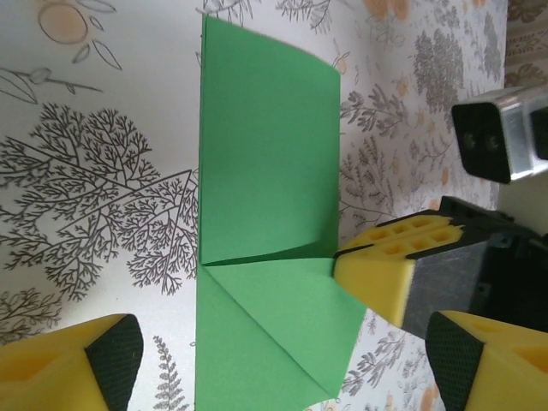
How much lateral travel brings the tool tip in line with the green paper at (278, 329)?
left by 0.1cm
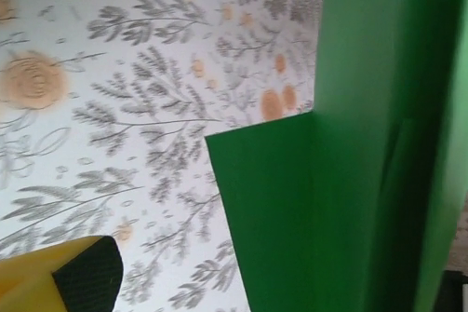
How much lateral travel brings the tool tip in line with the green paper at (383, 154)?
right by 1.9cm
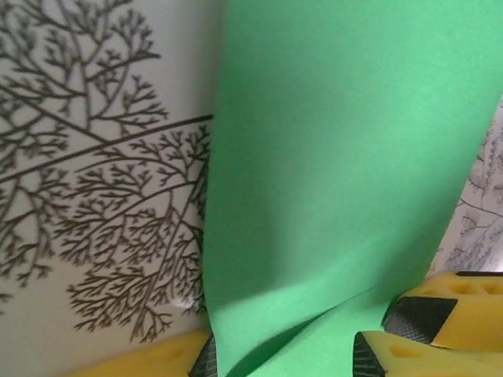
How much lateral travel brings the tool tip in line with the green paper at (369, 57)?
right by 1.7cm
